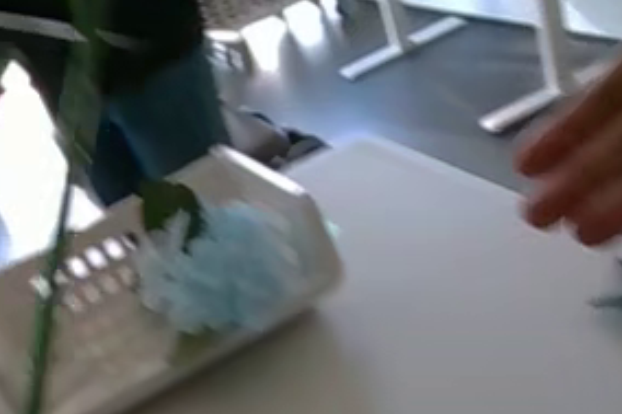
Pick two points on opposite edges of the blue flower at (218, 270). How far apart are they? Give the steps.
Physical size ≈ 12.7 cm
Endpoints: (214, 206), (223, 328)
Size in the image = √((223 − 214)² + (328 − 206)²) = 122 px
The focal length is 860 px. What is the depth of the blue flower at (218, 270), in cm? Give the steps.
Depth = focal length × physical size ÷ size in the image = 860 × 12.7 ÷ 122 = 89.5 cm
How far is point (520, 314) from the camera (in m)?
0.79
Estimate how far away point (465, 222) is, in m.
0.95
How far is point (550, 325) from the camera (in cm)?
75.8
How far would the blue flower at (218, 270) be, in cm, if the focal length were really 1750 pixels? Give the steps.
Depth = focal length × physical size ÷ size in the image = 1750 × 12.7 ÷ 122 = 182.2 cm
